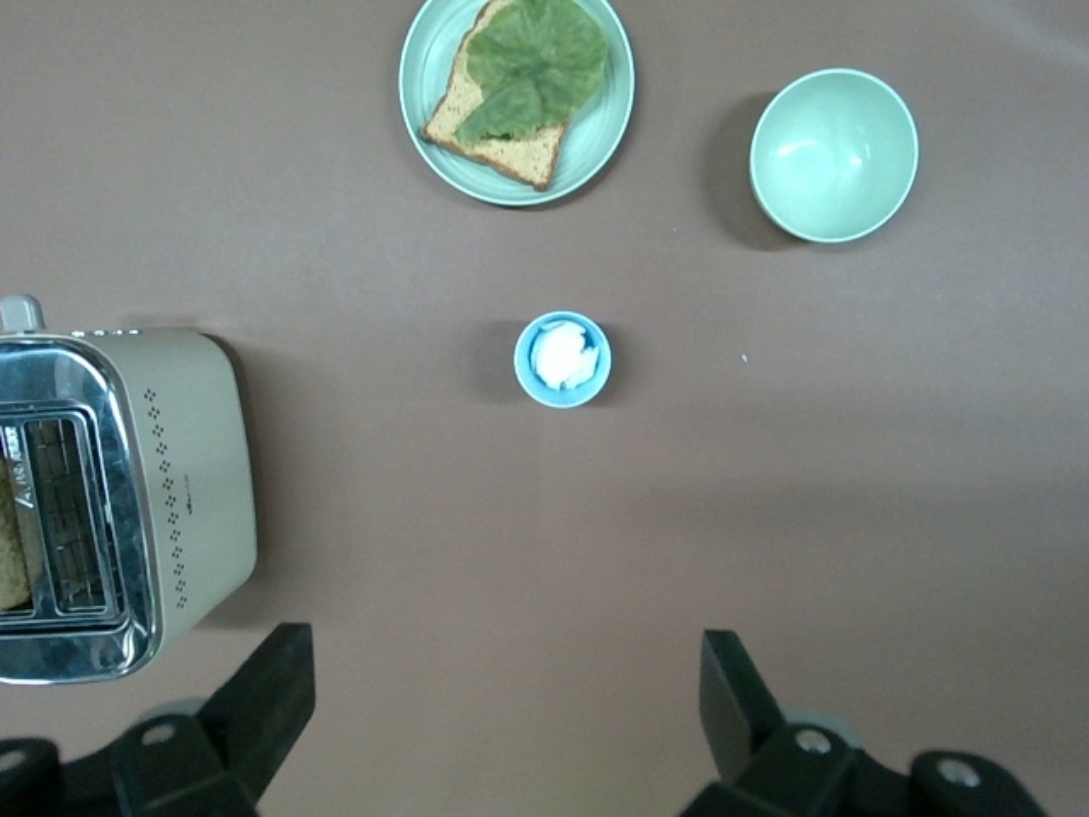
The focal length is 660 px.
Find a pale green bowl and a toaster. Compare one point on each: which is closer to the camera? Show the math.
Pale green bowl: at (834, 160), depth ≈ 57.0 cm
Toaster: at (126, 485), depth ≈ 45.7 cm
Compare the depths: 45.7 < 57.0
Closer: toaster
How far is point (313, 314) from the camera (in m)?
0.611
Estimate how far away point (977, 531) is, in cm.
62.7
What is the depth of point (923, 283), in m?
0.594
